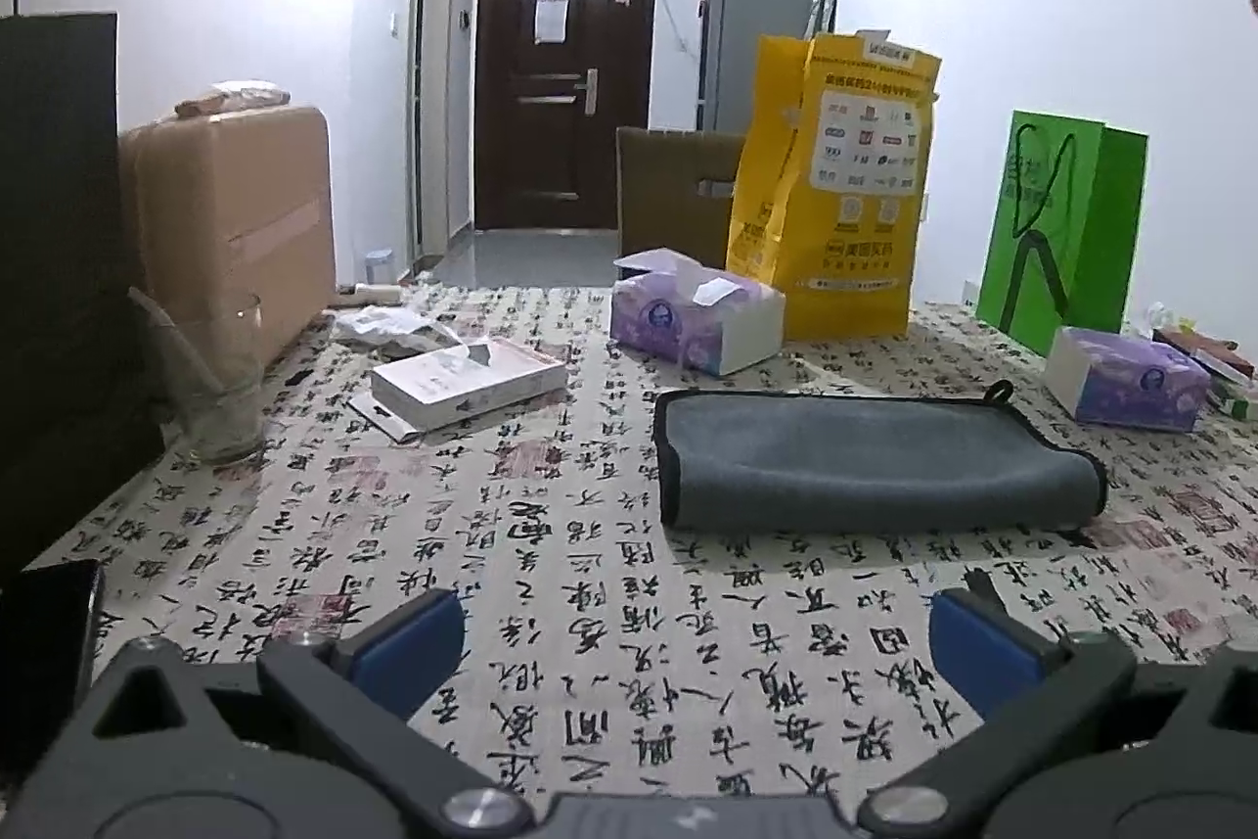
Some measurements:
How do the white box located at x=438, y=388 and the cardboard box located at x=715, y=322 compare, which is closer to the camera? white box
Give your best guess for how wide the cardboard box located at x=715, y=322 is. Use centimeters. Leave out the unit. 9.0
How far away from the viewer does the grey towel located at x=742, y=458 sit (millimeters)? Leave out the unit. 440
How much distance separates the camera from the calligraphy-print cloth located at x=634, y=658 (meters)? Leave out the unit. 0.313
